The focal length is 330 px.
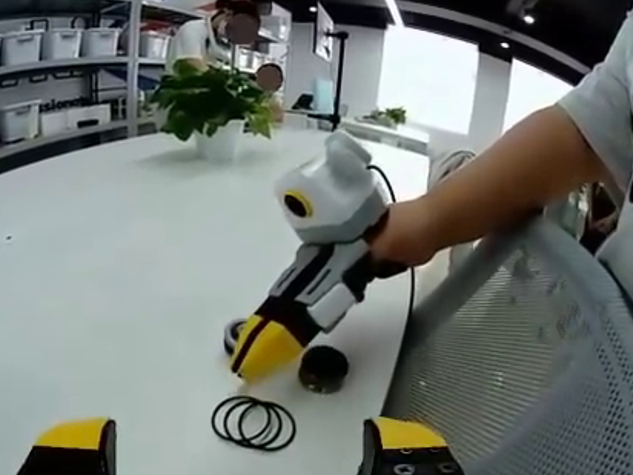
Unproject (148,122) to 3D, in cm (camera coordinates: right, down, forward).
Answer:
(-140.8, -105.4, 245.4)

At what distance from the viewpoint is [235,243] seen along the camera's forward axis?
466 mm

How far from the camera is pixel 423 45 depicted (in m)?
4.558

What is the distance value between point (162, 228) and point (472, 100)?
5.515 m

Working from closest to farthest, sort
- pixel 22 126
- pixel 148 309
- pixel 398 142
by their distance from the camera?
pixel 148 309
pixel 22 126
pixel 398 142

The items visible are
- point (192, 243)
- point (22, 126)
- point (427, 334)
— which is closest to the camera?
point (427, 334)

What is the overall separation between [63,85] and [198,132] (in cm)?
225.5

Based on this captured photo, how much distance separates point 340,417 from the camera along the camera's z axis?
23.5 centimetres

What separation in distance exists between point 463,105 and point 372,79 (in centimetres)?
155.7

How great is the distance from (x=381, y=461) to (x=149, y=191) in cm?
67.8

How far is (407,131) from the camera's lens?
3734 mm

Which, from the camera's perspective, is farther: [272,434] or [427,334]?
[427,334]

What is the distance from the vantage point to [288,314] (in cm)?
23.4

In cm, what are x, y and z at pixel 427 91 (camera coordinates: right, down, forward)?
(191.4, -240.4, 480.0)

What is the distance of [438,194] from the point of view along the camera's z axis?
0.293m

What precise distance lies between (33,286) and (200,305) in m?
0.224

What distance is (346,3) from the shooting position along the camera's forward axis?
4.317 metres

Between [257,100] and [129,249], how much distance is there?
61.7 cm

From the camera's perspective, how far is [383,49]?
15.750ft

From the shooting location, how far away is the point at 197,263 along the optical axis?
0.398 meters

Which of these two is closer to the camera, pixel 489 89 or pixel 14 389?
pixel 14 389

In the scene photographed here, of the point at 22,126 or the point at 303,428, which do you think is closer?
the point at 303,428

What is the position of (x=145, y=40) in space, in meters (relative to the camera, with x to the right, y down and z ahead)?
(-1.312, -1.714, 2.099)
